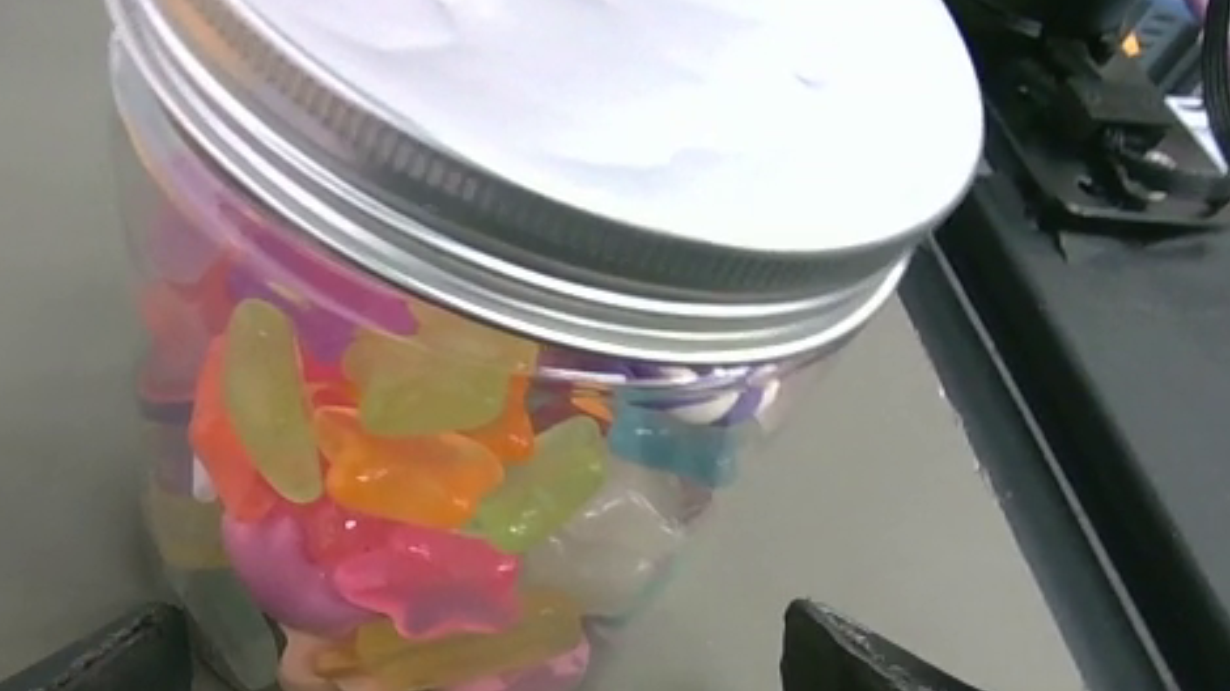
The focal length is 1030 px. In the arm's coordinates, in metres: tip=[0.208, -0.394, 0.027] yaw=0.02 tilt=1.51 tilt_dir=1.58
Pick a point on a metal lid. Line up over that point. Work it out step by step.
Metal lid: at (655, 116)
Spot straight below the gripper: (480, 630)
Error right in the picture ≈ -0.002 m
Error up in the picture ≈ -0.005 m, after correcting for the viewing angle (in raw pixels, the point is above the landing spot)
Picture right, in the arm's axes = (cos(yaw), sin(yaw)) = (cos(0.02), sin(0.02)) = (1.000, 0.020)
Picture up, in the arm's axes = (-sin(yaw), cos(yaw)) = (-0.020, 1.000)
Move = error right × picture right + error up × picture up = -0.002 × (1.000, 0.020) + (-0.005) × (-0.020, 1.000) = (-0.002, -0.005) m
New position = tip + move = (0.208, -0.394) + (-0.002, -0.005) = (0.206, -0.399) m
Distance to move = √((-0.002)² + (-0.005)²) = 0.005 m
Already lined up (within 0.02 m)? 0.005 < 0.02, so yes
